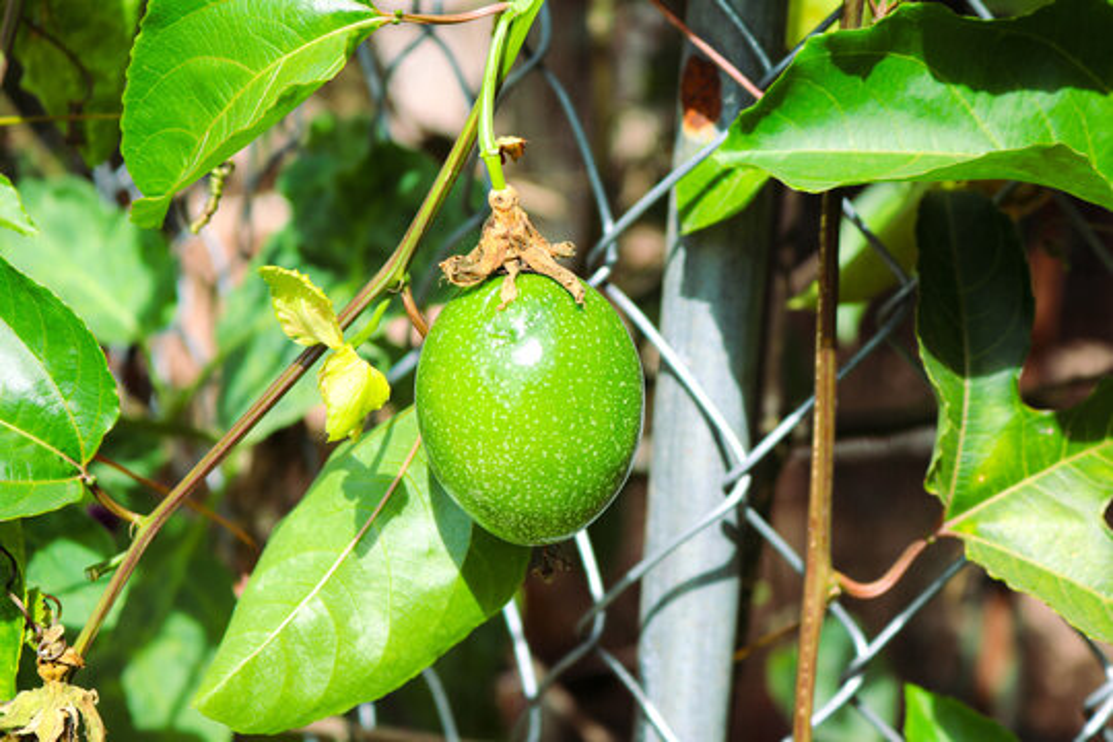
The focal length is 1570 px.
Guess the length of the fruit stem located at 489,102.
~39 mm
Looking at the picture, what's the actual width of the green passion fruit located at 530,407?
~52 mm
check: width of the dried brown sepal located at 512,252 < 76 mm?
yes
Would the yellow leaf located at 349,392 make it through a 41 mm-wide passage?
yes
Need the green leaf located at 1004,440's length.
~125 mm
